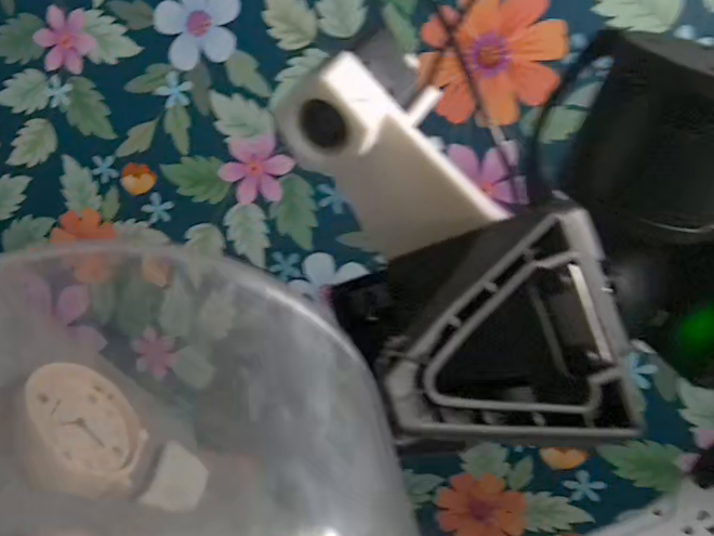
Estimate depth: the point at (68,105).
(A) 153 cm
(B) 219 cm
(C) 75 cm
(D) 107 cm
C

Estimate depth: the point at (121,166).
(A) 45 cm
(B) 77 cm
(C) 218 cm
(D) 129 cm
B

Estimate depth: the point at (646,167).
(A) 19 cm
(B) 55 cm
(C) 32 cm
C

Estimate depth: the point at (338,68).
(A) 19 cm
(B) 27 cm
B

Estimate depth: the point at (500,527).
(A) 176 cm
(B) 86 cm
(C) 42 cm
B

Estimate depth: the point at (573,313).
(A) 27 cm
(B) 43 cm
A

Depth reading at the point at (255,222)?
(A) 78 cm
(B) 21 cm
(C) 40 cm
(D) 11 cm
A

